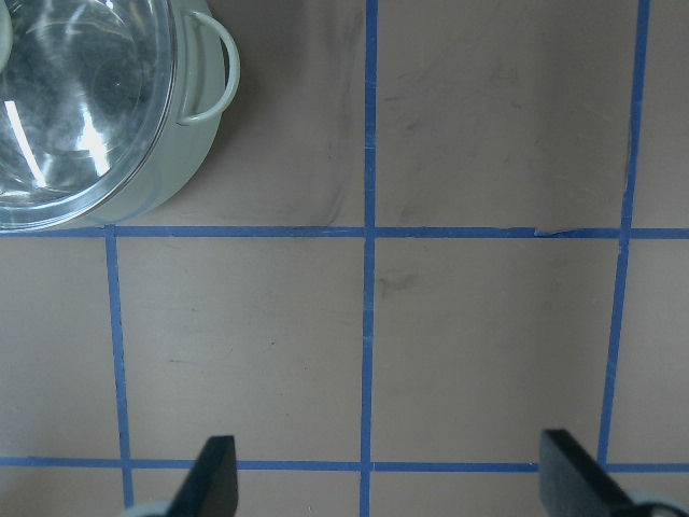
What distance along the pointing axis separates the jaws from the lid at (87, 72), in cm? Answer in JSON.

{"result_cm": 24.0}

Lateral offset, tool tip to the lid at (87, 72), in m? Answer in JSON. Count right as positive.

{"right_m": -0.212}

